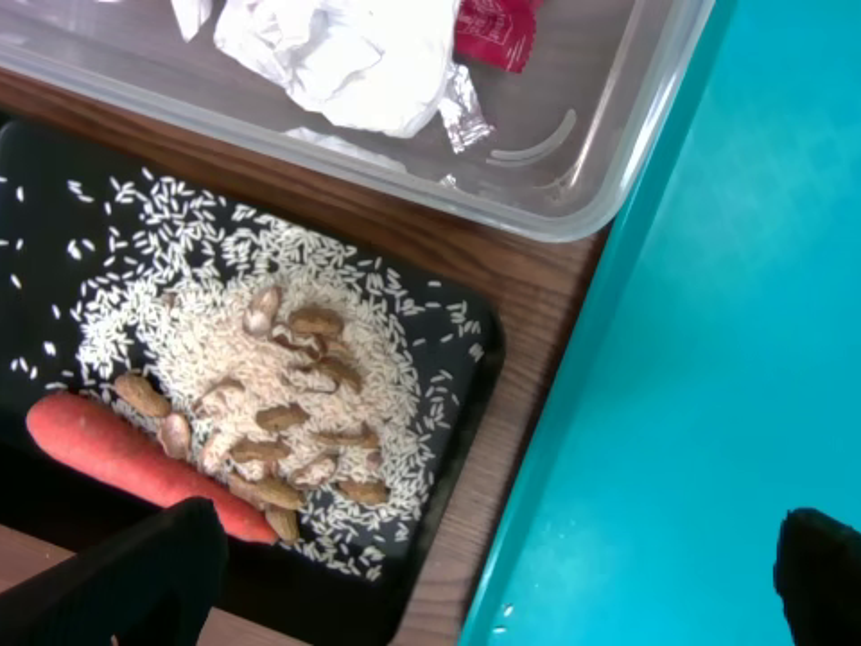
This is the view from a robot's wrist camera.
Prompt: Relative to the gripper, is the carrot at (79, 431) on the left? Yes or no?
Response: Yes

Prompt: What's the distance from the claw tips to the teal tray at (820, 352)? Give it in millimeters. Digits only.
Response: 220

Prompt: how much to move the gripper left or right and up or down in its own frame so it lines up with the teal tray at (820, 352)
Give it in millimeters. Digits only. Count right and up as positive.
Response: [143, -53]

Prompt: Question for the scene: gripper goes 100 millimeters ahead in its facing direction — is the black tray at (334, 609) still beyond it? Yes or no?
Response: Yes

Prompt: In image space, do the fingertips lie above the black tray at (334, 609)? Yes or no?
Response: Yes

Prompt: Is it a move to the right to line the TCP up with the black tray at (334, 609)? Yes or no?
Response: No

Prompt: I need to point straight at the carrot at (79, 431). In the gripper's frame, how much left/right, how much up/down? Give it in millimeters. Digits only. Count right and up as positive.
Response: [-204, -97]

